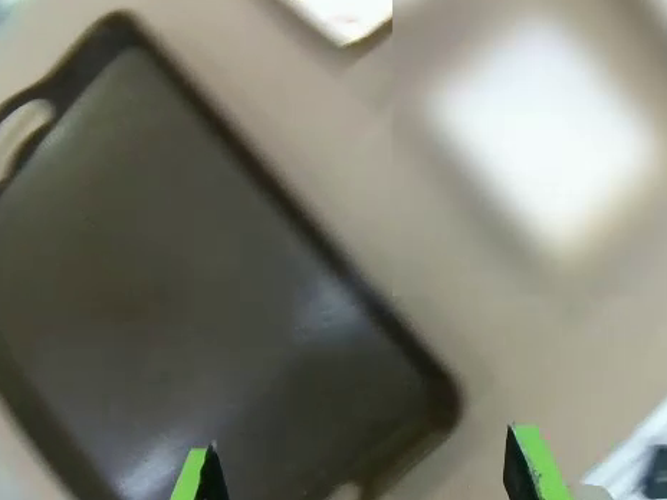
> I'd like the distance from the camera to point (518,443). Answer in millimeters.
Looks like 119 millimeters.
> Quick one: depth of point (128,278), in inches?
Estimated at 14.0 inches.
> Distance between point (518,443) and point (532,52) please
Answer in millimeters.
It's about 296 millimeters.
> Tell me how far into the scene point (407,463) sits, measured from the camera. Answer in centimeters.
It's 31.4 centimeters away.
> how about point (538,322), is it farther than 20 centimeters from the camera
yes
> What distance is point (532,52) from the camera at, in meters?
I'd say 0.328 meters.
